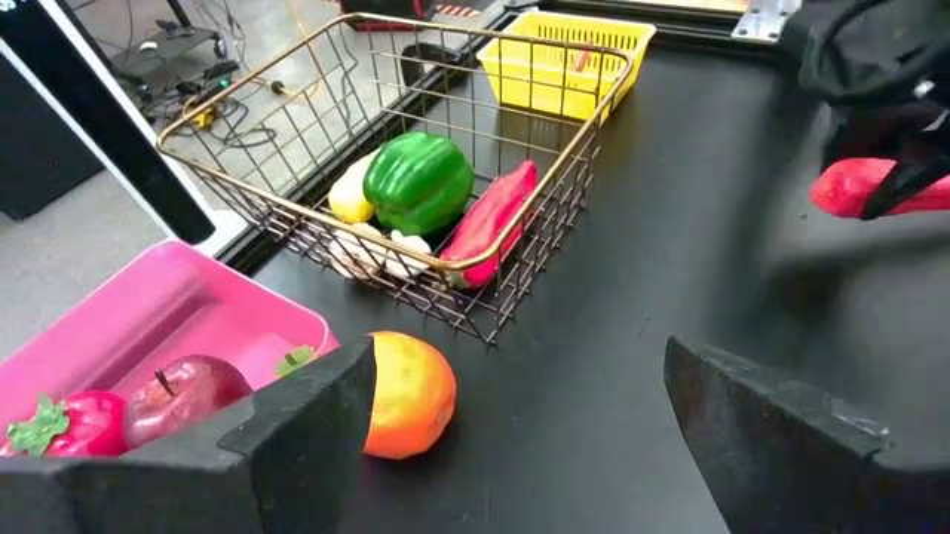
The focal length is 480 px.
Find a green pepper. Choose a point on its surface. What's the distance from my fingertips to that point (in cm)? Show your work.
Where the fingertips would meet: pixel (523, 355), depth ≈ 11.0 cm
Green pepper: pixel (420, 175), depth ≈ 36.8 cm
Ahead = object depth - fingertip depth = 36.8 - 11.0 = 25.8 cm
Right of the fingertips ≈ -5.5 cm
Down from the fingertips ≈ -9.2 cm
Total distance = √(ahead² + right² + down²) = √(25.8² + (-5.5)² + (-9.2)²) = 27.9 cm
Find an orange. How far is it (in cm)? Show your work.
Pixel: (413, 399)
Opposite edges: (407, 455), (415, 338)
Span in the image = √((415 - 407)² + (455 - 338)²) = 117 px
Real span ≈ 6.4 cm
Distance from the camera = focal length × real span / span in the image = 480 × 6.4 / 117 = 26.3 cm
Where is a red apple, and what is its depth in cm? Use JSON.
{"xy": [199, 384], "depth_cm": 26.4}
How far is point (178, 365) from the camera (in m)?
0.28
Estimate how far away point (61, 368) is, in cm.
32.8
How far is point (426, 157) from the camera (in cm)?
37.1
